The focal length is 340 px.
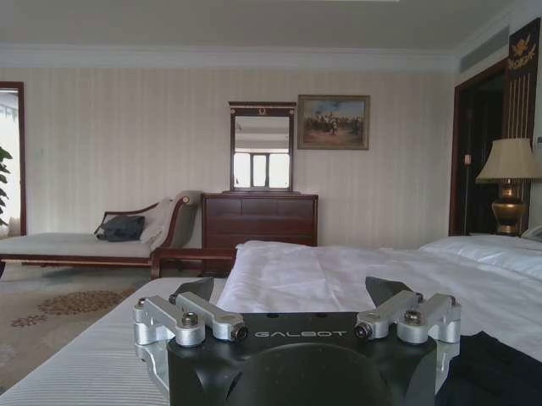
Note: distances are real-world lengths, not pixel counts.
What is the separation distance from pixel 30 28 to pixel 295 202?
312.7cm

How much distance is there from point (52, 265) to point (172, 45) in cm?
277.2

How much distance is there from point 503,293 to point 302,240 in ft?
7.867

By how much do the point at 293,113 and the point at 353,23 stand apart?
3.439 ft

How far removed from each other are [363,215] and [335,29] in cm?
195.9

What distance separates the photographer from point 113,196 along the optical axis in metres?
3.765

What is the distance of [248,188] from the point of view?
374.0cm

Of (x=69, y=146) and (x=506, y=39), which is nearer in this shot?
(x=506, y=39)

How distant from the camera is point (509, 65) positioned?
9.160ft

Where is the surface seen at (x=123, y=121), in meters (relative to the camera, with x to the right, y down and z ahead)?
(-1.676, -0.970, 3.727)

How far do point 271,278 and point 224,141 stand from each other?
284.3 cm

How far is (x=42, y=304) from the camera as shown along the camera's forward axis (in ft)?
8.319

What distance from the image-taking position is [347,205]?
3792mm

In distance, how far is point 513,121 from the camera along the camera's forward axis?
2.741 meters

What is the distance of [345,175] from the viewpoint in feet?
12.383

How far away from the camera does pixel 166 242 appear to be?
3.051 metres

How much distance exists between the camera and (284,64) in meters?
3.703

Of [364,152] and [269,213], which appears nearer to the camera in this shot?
[269,213]

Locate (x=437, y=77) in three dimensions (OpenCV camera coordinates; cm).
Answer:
(184.8, -146.3, 371.4)

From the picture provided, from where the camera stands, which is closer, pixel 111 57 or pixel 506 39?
pixel 506 39

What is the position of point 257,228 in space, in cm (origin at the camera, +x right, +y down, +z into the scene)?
(-14.5, 21.0, 331.1)
